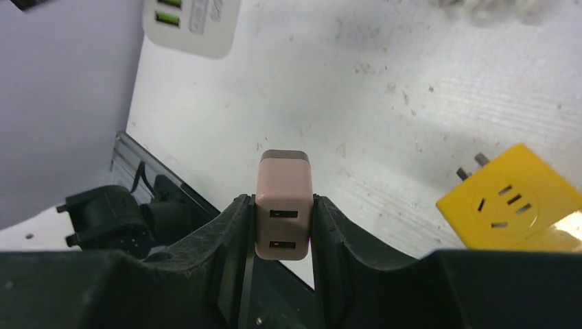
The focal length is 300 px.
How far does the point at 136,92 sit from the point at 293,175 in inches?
21.54

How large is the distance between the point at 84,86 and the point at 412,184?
0.593 m

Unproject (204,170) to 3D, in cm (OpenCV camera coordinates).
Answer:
(-12.3, 0.9, 43.6)

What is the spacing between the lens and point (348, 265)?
0.069 meters

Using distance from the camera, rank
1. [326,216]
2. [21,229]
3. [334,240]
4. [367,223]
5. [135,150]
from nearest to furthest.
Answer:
[334,240], [326,216], [367,223], [21,229], [135,150]

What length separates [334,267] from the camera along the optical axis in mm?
87

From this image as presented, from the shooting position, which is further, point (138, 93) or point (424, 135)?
point (138, 93)

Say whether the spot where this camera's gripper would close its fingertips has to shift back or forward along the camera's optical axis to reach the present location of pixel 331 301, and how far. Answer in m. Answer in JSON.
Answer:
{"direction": "back", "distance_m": 0.056}

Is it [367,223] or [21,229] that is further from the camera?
[21,229]

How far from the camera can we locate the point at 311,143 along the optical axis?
317 mm

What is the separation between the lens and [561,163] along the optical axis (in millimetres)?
192

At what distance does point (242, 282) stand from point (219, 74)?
1.154 feet

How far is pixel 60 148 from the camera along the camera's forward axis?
1.837 ft

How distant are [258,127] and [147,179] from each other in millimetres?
280

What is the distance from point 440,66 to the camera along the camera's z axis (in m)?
0.238

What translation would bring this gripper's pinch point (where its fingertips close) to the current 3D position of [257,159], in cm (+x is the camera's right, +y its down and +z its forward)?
(-3.5, -2.4, 21.8)

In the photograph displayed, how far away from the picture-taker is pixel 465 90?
0.745ft

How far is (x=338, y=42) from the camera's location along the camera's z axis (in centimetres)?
29.7

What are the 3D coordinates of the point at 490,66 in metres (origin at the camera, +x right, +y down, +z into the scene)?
(0.149, -0.072, 0.217)

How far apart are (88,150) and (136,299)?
67.5 centimetres

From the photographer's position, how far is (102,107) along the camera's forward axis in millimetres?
585

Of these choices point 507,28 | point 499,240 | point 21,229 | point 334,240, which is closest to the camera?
point 334,240

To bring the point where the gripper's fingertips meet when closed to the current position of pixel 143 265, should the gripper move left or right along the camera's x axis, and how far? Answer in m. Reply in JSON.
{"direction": "left", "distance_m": 0.016}

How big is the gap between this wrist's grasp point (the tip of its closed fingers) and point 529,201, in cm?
12.7

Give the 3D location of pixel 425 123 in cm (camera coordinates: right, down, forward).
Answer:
(11.3, -3.4, 24.5)

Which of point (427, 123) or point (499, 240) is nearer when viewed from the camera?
point (499, 240)

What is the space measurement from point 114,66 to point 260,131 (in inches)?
15.61
